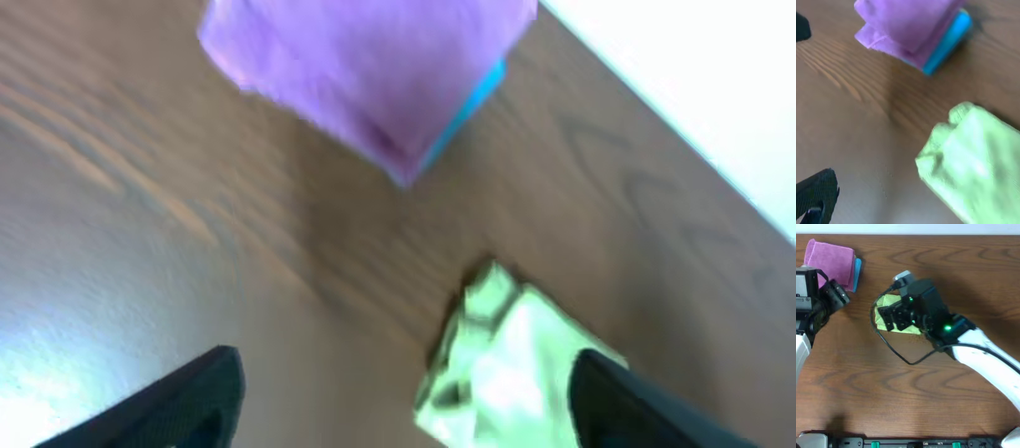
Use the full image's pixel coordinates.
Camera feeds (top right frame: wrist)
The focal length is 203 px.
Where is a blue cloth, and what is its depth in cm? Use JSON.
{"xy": [948, 38], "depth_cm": 32.5}
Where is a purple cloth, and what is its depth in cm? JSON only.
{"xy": [909, 25], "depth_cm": 30.2}
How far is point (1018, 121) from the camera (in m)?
0.29
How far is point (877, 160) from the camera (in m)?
0.30
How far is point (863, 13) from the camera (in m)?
0.34
